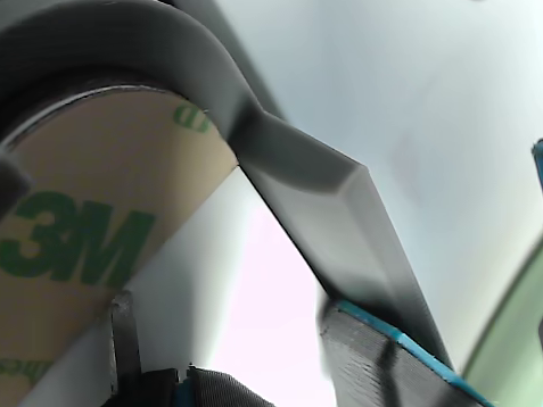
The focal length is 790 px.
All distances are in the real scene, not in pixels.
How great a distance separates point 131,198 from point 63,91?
19mm

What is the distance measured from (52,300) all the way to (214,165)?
0.098 ft

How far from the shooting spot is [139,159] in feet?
0.332

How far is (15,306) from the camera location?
9.6 centimetres

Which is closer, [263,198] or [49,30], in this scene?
[49,30]

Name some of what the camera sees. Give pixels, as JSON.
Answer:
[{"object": "film", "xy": [49, 283]}]

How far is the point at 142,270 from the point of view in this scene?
11.2cm

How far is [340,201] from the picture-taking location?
0.111 meters

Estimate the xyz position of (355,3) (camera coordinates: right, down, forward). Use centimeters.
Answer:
(3.1, -7.3, 27.7)

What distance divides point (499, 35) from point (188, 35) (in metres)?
0.286

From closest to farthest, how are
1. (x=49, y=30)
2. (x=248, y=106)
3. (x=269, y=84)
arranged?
1. (x=49, y=30)
2. (x=248, y=106)
3. (x=269, y=84)

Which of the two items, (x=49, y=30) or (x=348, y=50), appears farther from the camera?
(x=348, y=50)

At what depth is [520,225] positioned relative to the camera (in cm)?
48.4

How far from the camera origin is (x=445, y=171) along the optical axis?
0.378m

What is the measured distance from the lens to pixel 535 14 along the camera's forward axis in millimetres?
373

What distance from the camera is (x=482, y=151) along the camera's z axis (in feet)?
1.302

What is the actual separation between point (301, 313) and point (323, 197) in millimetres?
41

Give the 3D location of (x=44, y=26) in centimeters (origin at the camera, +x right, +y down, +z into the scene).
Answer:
(-2.7, -2.2, 9.0)
